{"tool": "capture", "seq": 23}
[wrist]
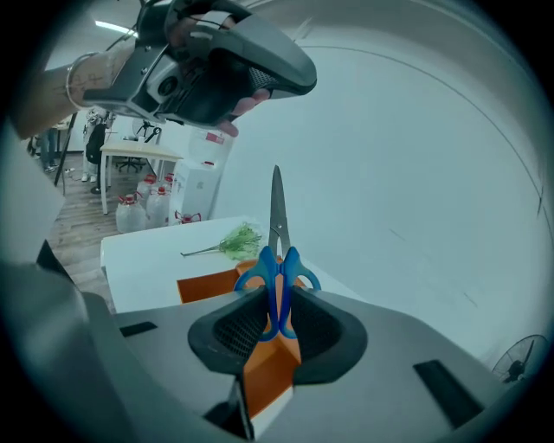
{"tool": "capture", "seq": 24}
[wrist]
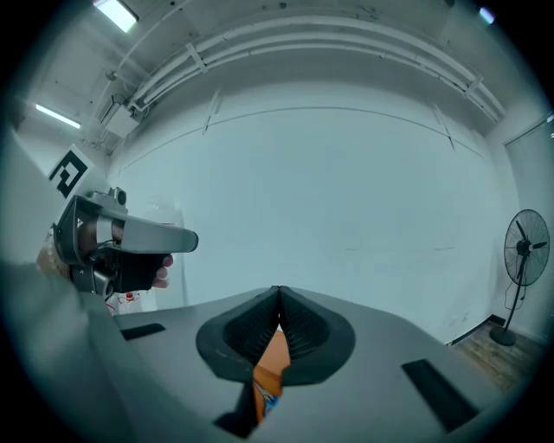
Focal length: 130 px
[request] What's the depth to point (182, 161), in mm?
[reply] 1019 millimetres.
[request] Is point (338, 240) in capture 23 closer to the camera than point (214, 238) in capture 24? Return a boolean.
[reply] True
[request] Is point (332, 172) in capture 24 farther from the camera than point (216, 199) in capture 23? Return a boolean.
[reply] False
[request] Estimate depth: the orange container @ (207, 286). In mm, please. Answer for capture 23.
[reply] 230 millimetres.
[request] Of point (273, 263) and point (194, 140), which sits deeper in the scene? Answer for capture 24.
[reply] Point (194, 140).
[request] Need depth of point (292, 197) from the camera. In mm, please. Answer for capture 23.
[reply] 753 millimetres.
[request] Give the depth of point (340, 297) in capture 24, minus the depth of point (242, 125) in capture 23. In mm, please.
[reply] -175 millimetres.
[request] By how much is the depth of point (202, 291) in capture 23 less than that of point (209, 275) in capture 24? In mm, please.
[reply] 621 millimetres.
